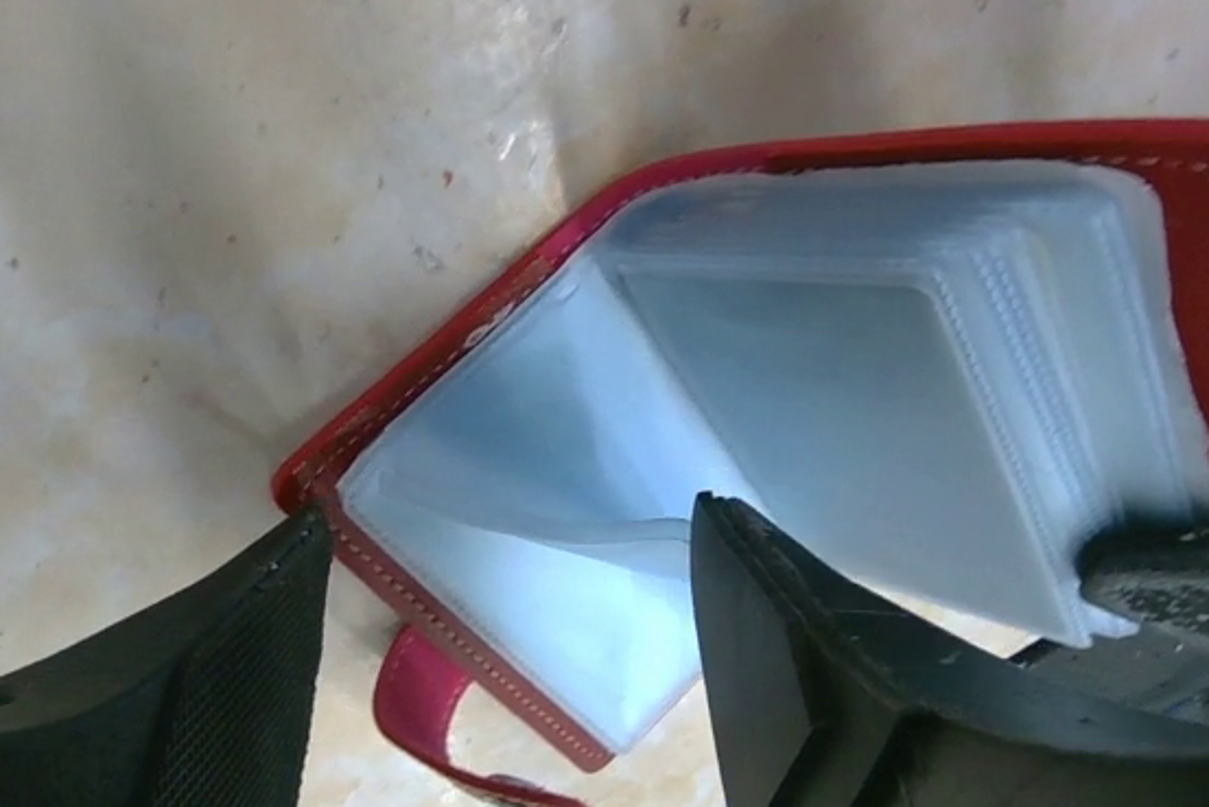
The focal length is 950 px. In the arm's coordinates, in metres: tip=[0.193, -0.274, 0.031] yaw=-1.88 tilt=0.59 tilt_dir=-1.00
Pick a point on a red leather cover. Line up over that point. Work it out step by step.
Red leather cover: at (1199, 160)
Going straight down, the gripper lands at: (503, 499)
Offset right in the image ≈ 0.049 m
Offset up in the image ≈ 0.063 m
Image right, in the arm's axes = (cos(yaw), sin(yaw)) = (cos(-1.88), sin(-1.88)) = (-0.304, -0.953)
Image up, in the arm's axes = (-sin(yaw), cos(yaw)) = (0.953, -0.304)
Move = offset right · image right + offset up · image up = 0.049 · (-0.304, -0.953) + 0.063 · (0.953, -0.304) = (0.045, -0.066) m
Target = tip + move = (0.193, -0.274) + (0.045, -0.066) = (0.238, -0.340) m
Distance to move = √(0.045² + (-0.066)²) = 0.080 m
Already lined up (within 0.02 m)? 0.080 ≥ 0.02, so no
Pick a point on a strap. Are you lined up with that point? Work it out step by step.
Strap: at (420, 689)
Going straight down, the gripper lands at: (503, 499)
Offset right in the image ≈ -0.013 m
Offset up in the image ≈ -0.040 m
Image right, in the arm's axes = (cos(yaw), sin(yaw)) = (cos(-1.88), sin(-1.88)) = (-0.304, -0.953)
Image up, in the arm's axes = (-sin(yaw), cos(yaw)) = (0.953, -0.304)
Move = offset right · image right + offset up · image up = -0.013 · (-0.304, -0.953) + (-0.040) · (0.953, -0.304) = (-0.034, 0.025) m
Target = tip + move = (0.193, -0.274) + (-0.034, 0.025) = (0.159, -0.249) m
Distance to move = √((-0.034)² + 0.025²) = 0.042 m
Lined up (within 0.02 m)? 0.042 ≥ 0.02, so no
